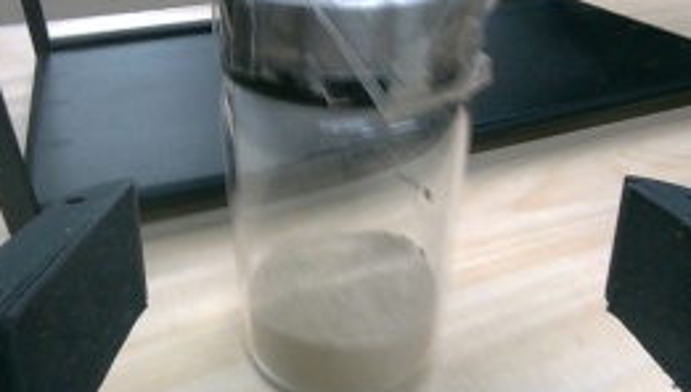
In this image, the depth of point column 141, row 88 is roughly 11.7 inches.
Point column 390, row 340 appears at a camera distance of 5.7 inches.
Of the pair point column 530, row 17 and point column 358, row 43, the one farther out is point column 530, row 17.
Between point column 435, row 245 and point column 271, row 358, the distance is 2.1 inches.
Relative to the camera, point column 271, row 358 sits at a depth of 6.0 inches.
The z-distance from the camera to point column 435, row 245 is 5.3 inches.
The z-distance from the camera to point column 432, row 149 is 4.6 inches.
